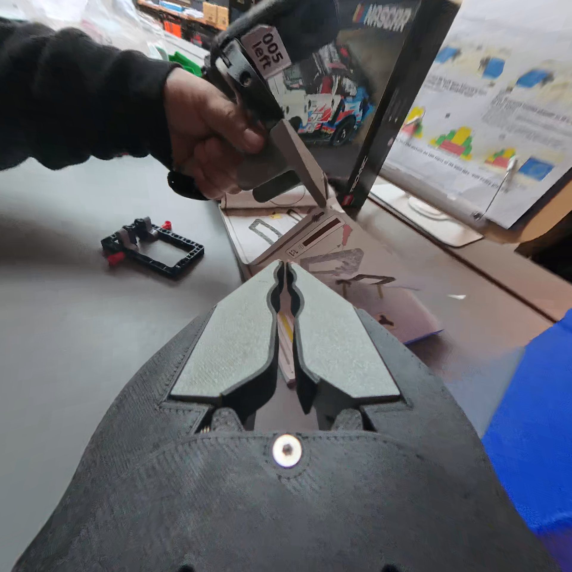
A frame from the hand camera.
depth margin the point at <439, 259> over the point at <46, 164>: 16.7 cm
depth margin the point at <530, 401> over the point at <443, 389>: 11.2 cm
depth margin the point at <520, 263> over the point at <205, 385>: 37.6 cm
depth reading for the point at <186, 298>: 23.2 cm
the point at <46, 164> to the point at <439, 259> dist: 50.2 cm
